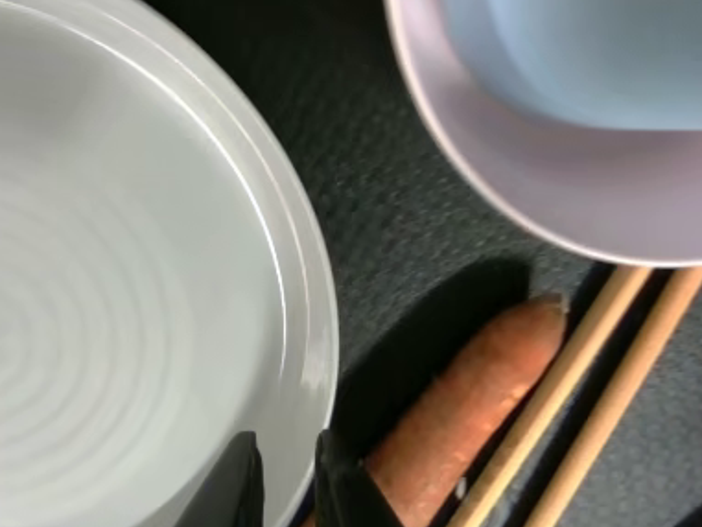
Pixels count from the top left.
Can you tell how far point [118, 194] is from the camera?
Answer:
That's 14.1 cm.
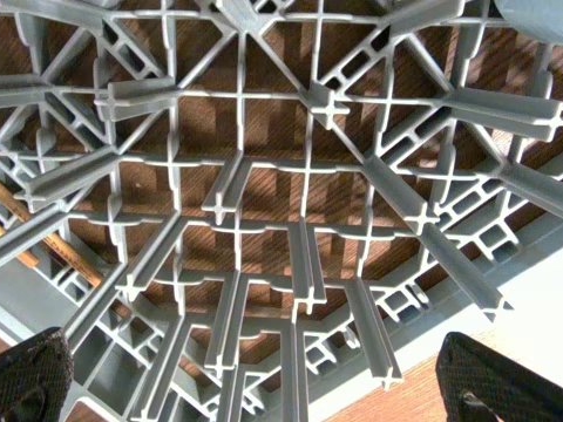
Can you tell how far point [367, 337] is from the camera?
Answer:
That's 20.1 cm.
